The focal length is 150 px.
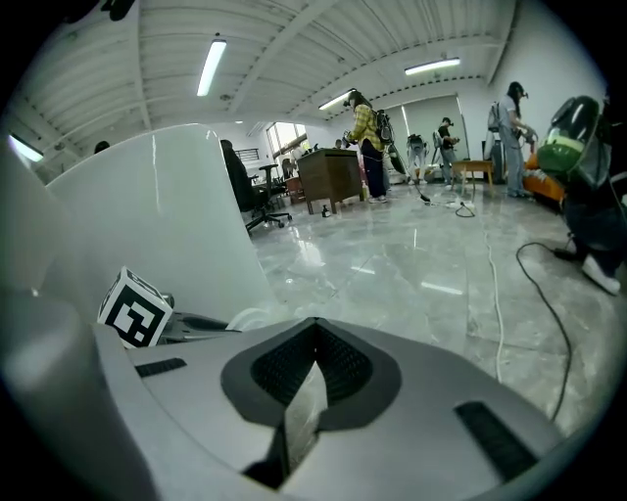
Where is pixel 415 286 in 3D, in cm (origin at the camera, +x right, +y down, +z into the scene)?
(32.7, 12.8, 42.1)

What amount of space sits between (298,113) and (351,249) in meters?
4.820

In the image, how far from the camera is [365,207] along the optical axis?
1653 millimetres

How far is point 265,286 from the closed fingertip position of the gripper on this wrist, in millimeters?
346

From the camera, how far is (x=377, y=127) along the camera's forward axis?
1426 millimetres

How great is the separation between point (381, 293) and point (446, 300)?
198mm

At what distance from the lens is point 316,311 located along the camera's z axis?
17.23 inches

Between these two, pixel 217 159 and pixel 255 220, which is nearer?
pixel 217 159

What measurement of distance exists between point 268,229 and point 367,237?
122.7 centimetres

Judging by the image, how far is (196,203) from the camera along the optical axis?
249mm

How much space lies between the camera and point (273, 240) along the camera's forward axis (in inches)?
49.95

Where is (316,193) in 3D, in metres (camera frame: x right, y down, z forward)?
(0.016, -0.656, 1.737)

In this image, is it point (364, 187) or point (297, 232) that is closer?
point (297, 232)

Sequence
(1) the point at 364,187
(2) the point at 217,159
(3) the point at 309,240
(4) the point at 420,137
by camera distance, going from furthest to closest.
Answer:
1. (4) the point at 420,137
2. (1) the point at 364,187
3. (3) the point at 309,240
4. (2) the point at 217,159

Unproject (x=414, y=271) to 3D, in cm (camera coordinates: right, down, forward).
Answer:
(36.8, 9.1, 48.6)

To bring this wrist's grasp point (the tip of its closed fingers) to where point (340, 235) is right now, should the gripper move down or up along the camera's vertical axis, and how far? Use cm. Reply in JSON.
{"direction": "up", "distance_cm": 13.4}

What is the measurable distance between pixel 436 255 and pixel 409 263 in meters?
0.138

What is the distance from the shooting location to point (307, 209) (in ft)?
8.108

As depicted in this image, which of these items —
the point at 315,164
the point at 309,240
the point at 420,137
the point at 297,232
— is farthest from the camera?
the point at 420,137

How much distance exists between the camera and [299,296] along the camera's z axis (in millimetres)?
525

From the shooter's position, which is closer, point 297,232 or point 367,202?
point 297,232

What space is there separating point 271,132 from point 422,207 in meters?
6.610

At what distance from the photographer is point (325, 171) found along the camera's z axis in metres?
1.512

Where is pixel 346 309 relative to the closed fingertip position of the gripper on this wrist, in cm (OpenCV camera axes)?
(9.9, 13.4, 31.1)

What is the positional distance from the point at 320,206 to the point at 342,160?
2.128 feet

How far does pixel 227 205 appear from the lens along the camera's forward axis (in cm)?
30.7

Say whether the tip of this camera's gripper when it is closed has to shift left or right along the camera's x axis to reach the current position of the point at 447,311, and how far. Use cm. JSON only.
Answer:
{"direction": "right", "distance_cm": 35.9}
